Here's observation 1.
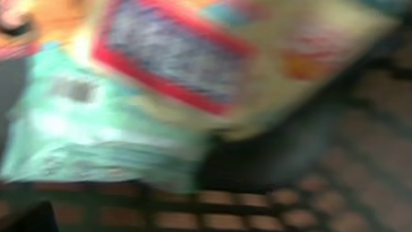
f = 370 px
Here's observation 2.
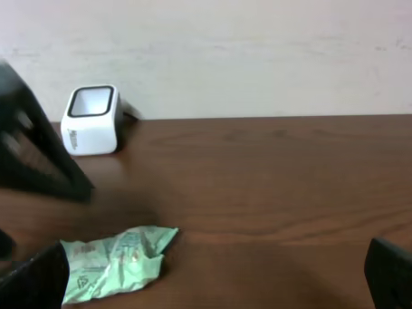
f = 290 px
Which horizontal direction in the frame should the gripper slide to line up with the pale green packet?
left

